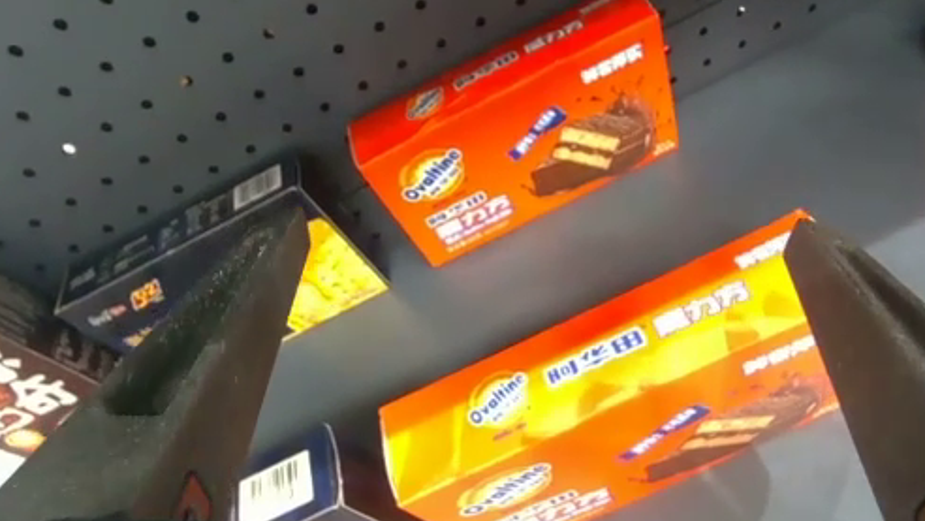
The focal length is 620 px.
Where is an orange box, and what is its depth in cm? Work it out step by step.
Location: (538, 121)
Opposite edges: (384, 201), (663, 58)
Apparent span = sqrt((663 - 384)**2 + (201 - 58)**2) = 314 px
True span ~ 17.2 cm
Distance from the camera = focal length * true span / apparent span = 620 * 17.2 / 314 = 34.0 cm
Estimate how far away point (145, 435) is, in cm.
7.3
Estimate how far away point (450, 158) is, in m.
0.341
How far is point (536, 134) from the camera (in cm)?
34.7
